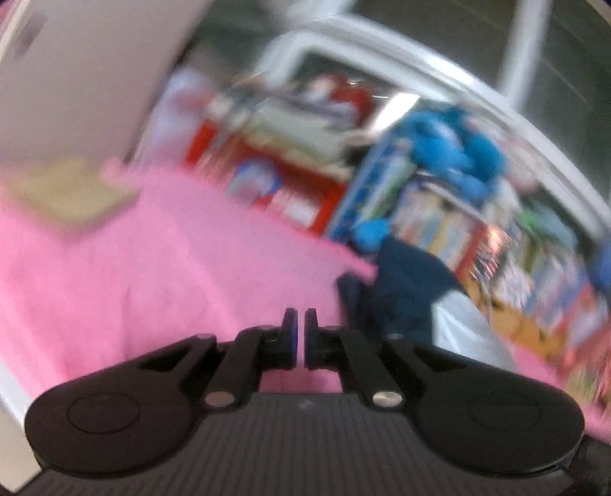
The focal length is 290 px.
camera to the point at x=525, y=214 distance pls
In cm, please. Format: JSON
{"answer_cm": 65.4}
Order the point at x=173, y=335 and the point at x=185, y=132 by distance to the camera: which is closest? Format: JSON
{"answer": "point at x=173, y=335"}
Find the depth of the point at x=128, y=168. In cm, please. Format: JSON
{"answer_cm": 42.6}
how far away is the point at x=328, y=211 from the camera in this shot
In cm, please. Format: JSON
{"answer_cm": 58.3}
